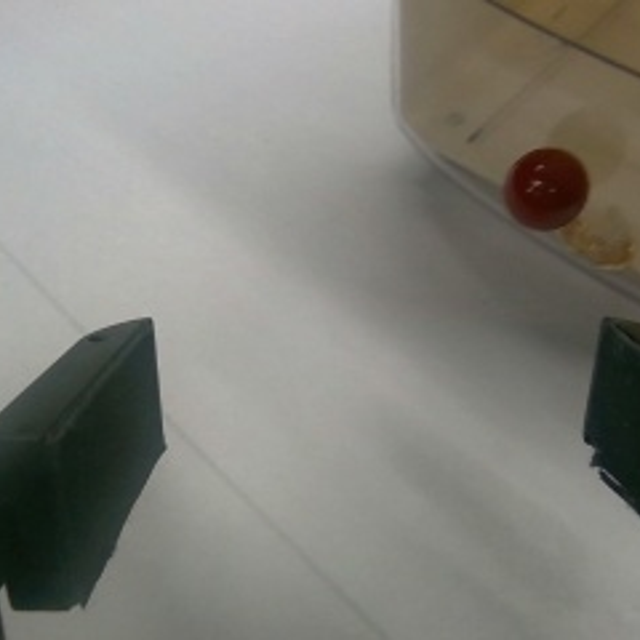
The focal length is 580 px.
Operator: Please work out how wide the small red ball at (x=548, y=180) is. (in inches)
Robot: The small red ball at (x=548, y=180): about 0.7in.
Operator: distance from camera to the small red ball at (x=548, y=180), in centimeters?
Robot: Depth: 12.0cm.
